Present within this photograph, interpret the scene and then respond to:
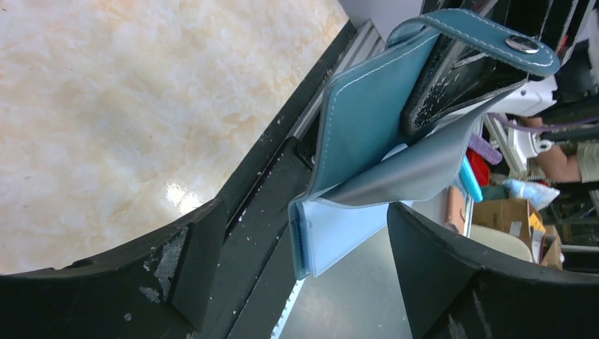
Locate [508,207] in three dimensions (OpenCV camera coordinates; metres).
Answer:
(1.834, 0.340, 2.722)

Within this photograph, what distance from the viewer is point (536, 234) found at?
2637 mm

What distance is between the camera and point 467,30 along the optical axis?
0.359 feet

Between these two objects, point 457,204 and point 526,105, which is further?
point 457,204

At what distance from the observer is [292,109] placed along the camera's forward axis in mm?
464

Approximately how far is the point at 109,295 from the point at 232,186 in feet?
1.019

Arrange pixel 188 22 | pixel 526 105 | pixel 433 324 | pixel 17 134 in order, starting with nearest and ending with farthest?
pixel 433 324, pixel 17 134, pixel 188 22, pixel 526 105

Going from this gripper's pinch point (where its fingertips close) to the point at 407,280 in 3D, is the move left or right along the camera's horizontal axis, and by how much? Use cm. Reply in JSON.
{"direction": "right", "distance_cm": 4.1}

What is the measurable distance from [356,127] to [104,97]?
0.277m

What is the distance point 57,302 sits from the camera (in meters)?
0.051

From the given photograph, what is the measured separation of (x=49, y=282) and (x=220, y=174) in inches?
12.45

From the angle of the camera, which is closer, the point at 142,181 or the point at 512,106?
the point at 142,181

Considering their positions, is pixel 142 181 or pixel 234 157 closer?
pixel 142 181

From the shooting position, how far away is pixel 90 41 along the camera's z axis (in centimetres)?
29.0

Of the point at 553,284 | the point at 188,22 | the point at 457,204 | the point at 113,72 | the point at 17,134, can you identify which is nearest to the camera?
the point at 553,284

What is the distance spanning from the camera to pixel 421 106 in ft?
0.443

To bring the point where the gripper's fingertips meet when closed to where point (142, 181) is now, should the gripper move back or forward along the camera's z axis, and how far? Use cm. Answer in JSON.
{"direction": "forward", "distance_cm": 15.0}

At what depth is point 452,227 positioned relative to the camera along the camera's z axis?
2.376 feet

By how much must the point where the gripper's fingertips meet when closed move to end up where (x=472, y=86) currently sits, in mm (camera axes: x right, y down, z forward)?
(87, -62, 8)

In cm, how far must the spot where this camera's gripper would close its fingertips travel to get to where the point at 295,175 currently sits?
28.7

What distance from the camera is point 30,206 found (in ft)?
0.788

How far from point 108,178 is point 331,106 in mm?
261

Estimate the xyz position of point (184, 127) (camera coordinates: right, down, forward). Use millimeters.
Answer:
(-134, -47, 339)

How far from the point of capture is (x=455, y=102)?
15.3 cm

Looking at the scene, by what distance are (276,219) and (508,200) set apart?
9.900 ft

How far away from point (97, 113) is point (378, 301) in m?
0.478

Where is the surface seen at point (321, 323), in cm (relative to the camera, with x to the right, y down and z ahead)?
(2.3, 21.1, 41.6)
